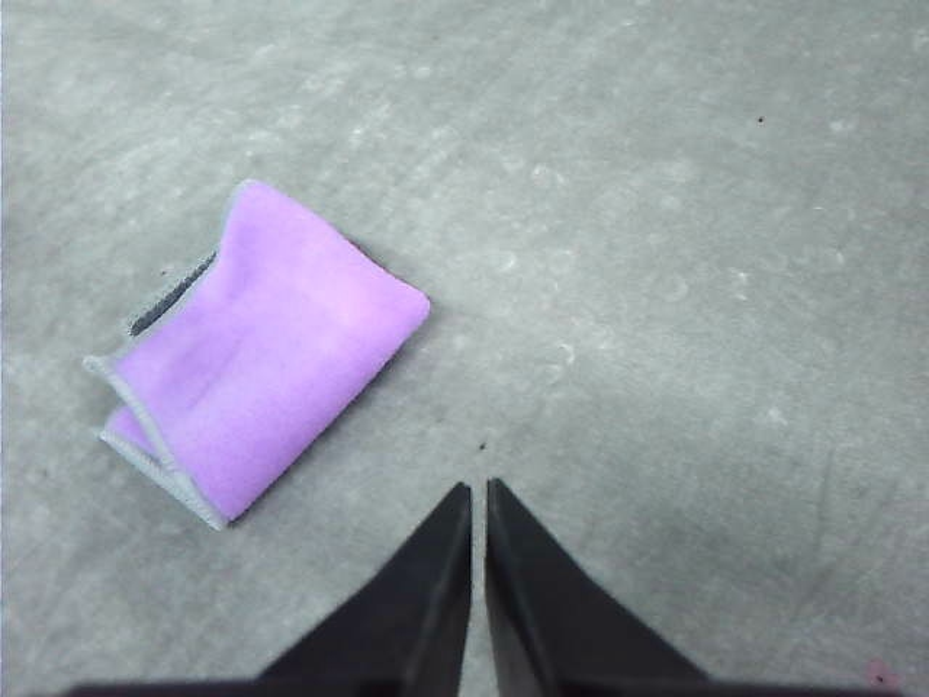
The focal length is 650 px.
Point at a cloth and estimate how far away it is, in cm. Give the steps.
Pixel: (256, 365)
Edges: (141, 469), (345, 238)
Span in the image = sqrt((345 - 141)^2 + (469 - 238)^2) = 308 px
Actual span ≈ 13.9 cm
Distance from the camera = focal length * actual span / span in the image = 650 * 13.9 / 308 = 29.3 cm
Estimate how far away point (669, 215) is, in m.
0.333
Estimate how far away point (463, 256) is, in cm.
33.9
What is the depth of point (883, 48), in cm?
37.6
